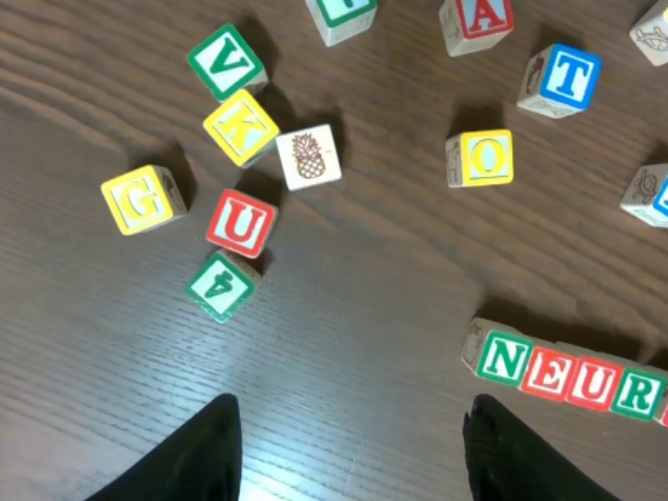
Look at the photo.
Prompt: Seen from the wrist camera, if the gripper carried a box over to the K-sided block at pixel [471, 33], which way would the gripper move, right or left?
Response: right

Prompt: Viewed from the camera, which direction does the K-sided block at pixel [471, 33] move if it trades places with the yellow-faced cube at pixel [240, 126]: right or left?
Response: left

